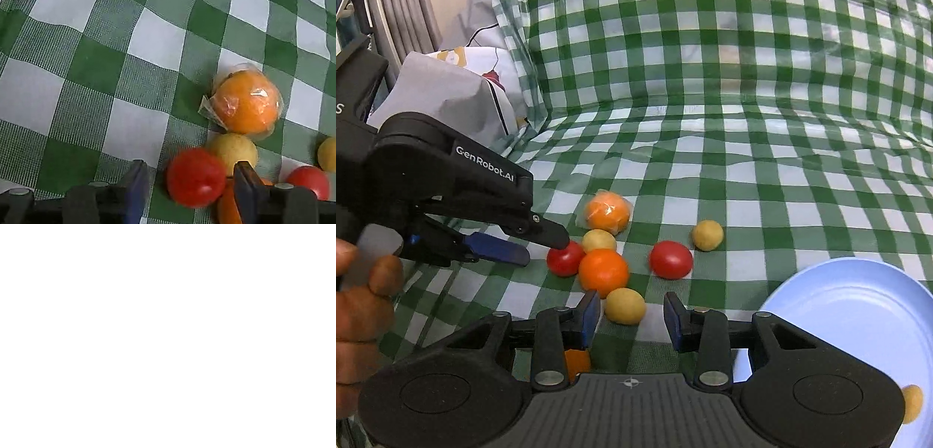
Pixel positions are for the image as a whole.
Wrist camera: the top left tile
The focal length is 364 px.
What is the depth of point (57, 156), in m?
0.168
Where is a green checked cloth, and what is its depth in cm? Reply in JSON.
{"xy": [86, 10], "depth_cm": 20.0}
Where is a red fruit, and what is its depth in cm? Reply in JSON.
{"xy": [195, 178], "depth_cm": 17.8}
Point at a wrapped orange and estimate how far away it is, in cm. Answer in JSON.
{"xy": [245, 107], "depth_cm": 20.1}
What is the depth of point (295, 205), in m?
0.088
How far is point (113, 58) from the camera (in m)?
0.200
